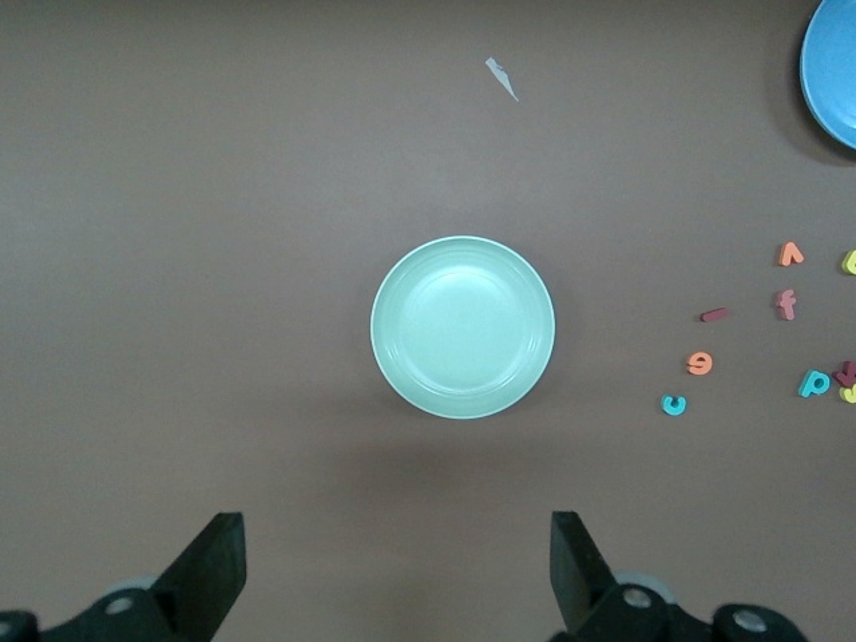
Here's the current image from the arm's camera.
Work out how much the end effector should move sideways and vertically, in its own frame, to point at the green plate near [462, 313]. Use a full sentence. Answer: To line the gripper up with the green plate near [462, 313] in its own frame, it should move 0.042 m to the right and 0.041 m up.
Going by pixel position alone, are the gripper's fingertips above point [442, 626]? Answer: Yes.
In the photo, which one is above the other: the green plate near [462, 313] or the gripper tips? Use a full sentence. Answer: In the photo, the green plate near [462, 313] is above the gripper tips.
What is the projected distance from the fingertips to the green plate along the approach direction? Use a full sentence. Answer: Measured along the approach axis, the fingertips are short of the green plate by 0.412 m.
